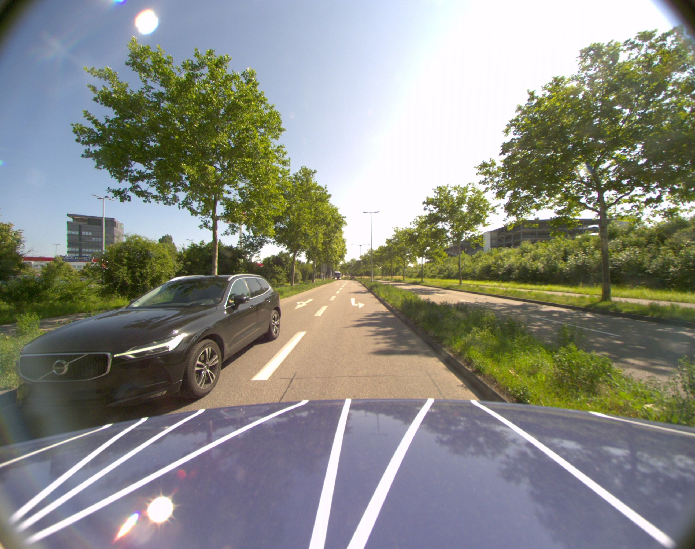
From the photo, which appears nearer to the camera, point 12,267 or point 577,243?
point 12,267

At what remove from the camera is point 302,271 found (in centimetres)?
6440

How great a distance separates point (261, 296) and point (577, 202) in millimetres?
15434

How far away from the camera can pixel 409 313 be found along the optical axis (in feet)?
27.1

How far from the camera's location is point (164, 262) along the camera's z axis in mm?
15779

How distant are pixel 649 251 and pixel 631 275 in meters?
3.91

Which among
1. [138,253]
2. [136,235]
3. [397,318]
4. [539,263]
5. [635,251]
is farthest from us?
[539,263]

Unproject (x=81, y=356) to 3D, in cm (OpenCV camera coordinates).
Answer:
(-282, 84, 257)

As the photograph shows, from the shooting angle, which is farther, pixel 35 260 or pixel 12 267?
pixel 35 260

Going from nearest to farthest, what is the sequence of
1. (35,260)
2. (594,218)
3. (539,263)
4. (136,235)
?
(35,260)
(594,218)
(136,235)
(539,263)

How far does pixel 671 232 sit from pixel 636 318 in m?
22.6

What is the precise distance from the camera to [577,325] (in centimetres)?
800

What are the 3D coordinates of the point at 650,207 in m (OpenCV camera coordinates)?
(11.84, -2.74, 9.58)

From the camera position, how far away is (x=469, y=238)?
2750 cm

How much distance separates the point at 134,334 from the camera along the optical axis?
2.97 m

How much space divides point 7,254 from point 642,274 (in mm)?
37711

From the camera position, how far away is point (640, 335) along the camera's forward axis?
6779mm

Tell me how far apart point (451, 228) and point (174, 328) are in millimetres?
27318

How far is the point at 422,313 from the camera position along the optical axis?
7353 millimetres

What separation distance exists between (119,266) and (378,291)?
1588 centimetres

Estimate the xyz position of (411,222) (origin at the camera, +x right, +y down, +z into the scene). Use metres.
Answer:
(10.65, -9.29, 41.39)

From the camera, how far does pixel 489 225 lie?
2460cm

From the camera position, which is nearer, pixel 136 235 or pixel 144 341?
pixel 144 341
